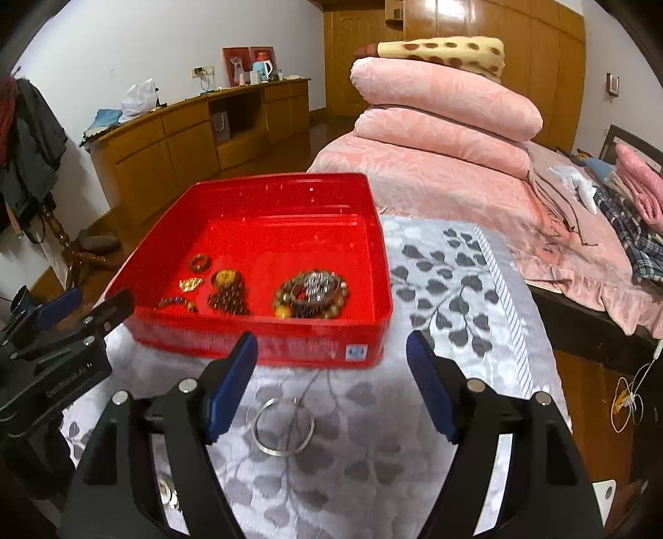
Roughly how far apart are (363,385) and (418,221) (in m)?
0.24

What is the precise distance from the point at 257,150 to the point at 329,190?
188.2 centimetres

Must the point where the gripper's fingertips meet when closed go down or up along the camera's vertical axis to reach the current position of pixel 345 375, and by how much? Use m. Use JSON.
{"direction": "down", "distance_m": 0.046}

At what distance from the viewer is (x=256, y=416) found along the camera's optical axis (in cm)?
16.6

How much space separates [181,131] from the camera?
3.999ft

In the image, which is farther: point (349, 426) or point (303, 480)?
point (349, 426)

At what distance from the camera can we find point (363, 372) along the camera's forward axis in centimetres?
19.4

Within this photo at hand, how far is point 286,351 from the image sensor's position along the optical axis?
175 mm

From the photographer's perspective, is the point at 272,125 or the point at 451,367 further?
the point at 272,125

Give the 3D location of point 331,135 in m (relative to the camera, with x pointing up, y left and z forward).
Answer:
(1.424, 0.015, 2.390)

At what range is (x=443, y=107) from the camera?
607mm

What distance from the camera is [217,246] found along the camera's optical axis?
31.7 cm

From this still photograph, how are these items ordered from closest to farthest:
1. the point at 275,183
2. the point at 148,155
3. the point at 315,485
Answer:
the point at 315,485
the point at 275,183
the point at 148,155

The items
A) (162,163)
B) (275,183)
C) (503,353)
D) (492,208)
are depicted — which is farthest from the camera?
(162,163)

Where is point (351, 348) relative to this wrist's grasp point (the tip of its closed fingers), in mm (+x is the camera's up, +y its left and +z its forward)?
(-15, -12, 40)

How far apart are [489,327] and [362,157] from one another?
0.62m

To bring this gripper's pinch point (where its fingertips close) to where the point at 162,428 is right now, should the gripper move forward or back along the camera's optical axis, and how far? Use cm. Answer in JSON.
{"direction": "back", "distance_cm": 7.7}

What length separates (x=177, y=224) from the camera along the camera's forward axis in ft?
0.93

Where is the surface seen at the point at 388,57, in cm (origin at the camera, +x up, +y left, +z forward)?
(71.2, -18.6, 60.6)

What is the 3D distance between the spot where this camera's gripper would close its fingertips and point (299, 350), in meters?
0.05

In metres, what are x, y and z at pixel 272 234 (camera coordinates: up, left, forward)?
(0.049, 0.080, 0.330)

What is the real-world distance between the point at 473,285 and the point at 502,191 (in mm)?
525

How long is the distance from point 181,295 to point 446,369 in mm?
273

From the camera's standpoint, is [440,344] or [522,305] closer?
[440,344]

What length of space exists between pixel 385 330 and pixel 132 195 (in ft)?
5.18

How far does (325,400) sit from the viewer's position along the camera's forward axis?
0.18 metres

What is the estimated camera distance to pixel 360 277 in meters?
0.27
